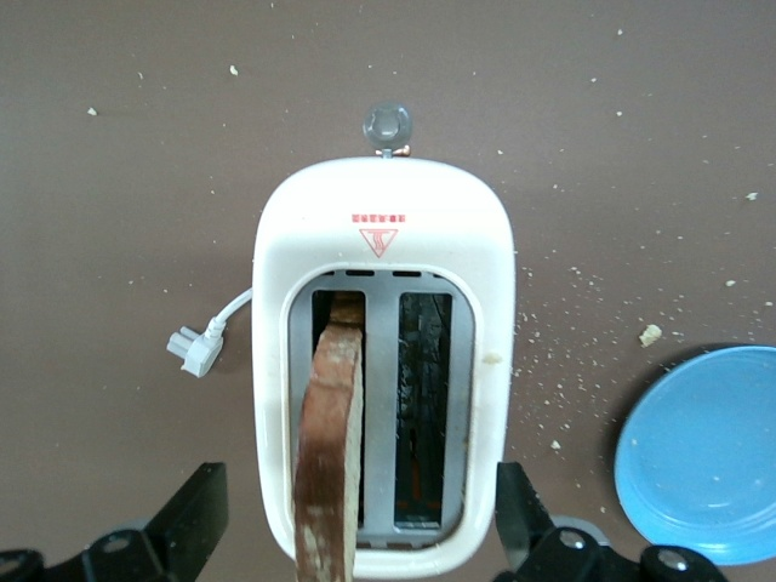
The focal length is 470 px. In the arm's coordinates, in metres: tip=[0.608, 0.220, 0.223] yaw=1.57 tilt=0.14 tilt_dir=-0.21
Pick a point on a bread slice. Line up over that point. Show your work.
Bread slice: pixel (327, 478)
Going straight down, the gripper lands at: (375, 390)
Gap right in the image: about -0.012 m
Gap up in the image: about -0.002 m
Image right, in the arm's axes = (cos(yaw), sin(yaw)) = (cos(1.57), sin(1.57)) = (0.001, 1.000)
Image up, in the arm's axes = (-sin(yaw), cos(yaw)) = (-1.000, 0.001)
Move = gap right * image right + gap up * image up = -0.012 * (0.001, 1.000) + (-0.002) * (-1.000, 0.001) = (0.002, -0.012) m
New position = tip + move = (0.608, 0.220) + (0.002, -0.012) = (0.610, 0.208) m
Length of the move = sqrt(0.002^2 + (-0.012)^2) = 0.012 m
Lined up before the move (within 0.02 m)? 0.012 < 0.02, so yes
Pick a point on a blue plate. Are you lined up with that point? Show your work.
Blue plate: pixel (696, 448)
Going straight down, the gripper lands at: (375, 390)
Gap right in the image: about 0.264 m
Gap up in the image: about -0.123 m
Image right, in the arm's axes = (cos(yaw), sin(yaw)) = (cos(1.57), sin(1.57)) = (0.001, 1.000)
Image up, in the arm's axes = (-sin(yaw), cos(yaw)) = (-1.000, 0.001)
Move = gap right * image right + gap up * image up = 0.264 * (0.001, 1.000) + (-0.123) * (-1.000, 0.001) = (0.123, 0.264) m
New position = tip + move = (0.608, 0.220) + (0.123, 0.264) = (0.731, 0.484) m
Length of the move = sqrt(0.123^2 + 0.264^2) = 0.291 m
Lined up (within 0.02 m)? 0.291 >= 0.02, so no
